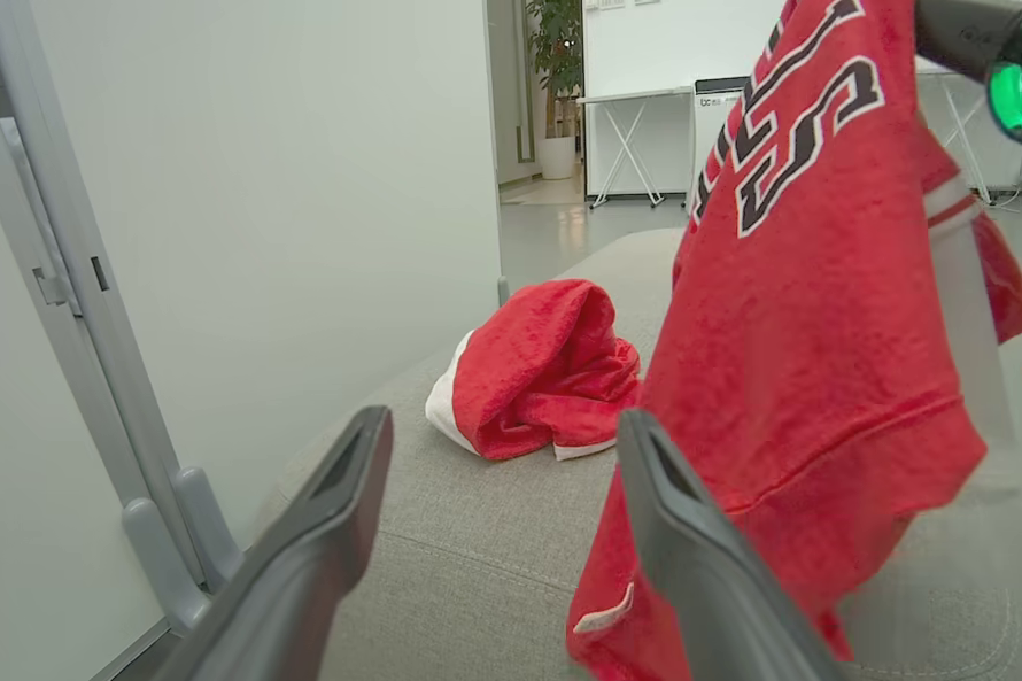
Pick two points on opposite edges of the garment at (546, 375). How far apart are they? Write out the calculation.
True size ≈ 14.3 cm
Opposite edges: (496, 458), (600, 289)
Size in pixels = √((600 - 496)² + (458 - 289)²) = 198 px
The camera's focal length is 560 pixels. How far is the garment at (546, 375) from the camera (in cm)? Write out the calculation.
Depth = focal length · true size / size in pixels = 560 · 14.3 / 198 = 40.4 cm
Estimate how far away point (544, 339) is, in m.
0.41
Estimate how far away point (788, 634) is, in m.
0.06
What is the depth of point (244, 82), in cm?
68.6
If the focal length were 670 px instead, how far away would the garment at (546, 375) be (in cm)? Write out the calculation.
Depth = focal length · true size / size in pixels = 670 · 14.3 / 198 = 48.4 cm
